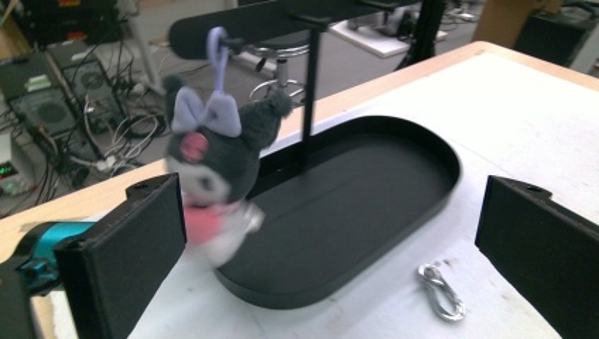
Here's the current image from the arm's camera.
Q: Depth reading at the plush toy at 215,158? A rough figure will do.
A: 19 cm or so.
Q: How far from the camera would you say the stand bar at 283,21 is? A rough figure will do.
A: Its depth is about 22 cm.
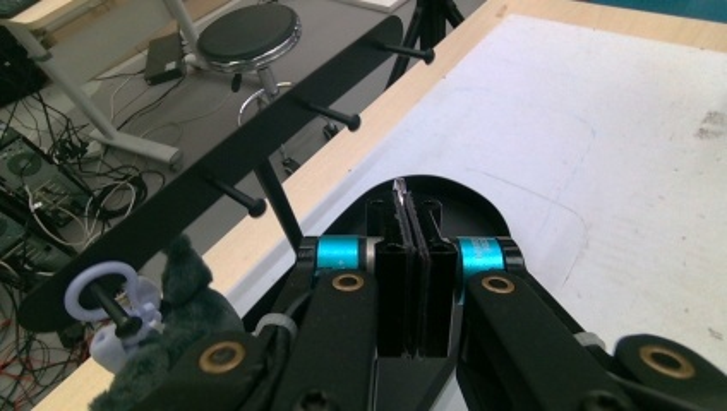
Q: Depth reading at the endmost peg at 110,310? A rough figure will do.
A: 15 cm or so.
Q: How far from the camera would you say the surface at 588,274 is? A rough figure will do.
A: Its depth is about 31 cm.
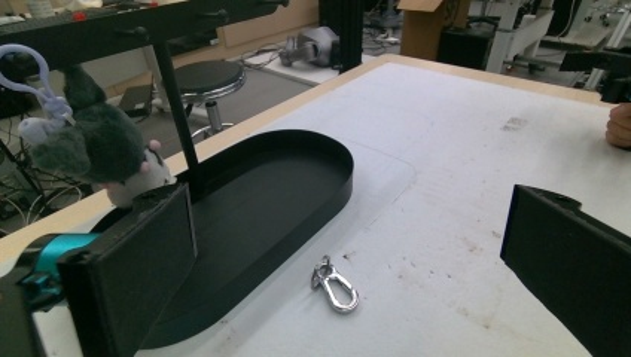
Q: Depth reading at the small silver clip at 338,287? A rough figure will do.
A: 27 cm or so.
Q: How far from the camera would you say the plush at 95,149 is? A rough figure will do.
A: Its depth is about 23 cm.
